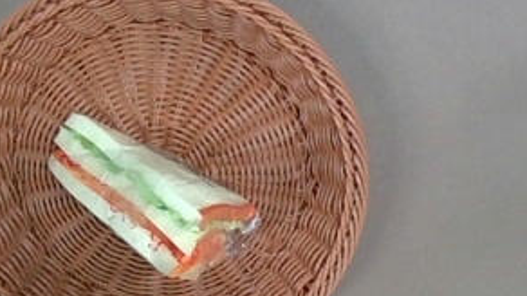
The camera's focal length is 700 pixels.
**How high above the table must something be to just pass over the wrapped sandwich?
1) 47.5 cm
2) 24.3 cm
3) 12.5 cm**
3) 12.5 cm

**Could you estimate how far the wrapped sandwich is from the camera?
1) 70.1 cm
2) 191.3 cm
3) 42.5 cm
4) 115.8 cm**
3) 42.5 cm

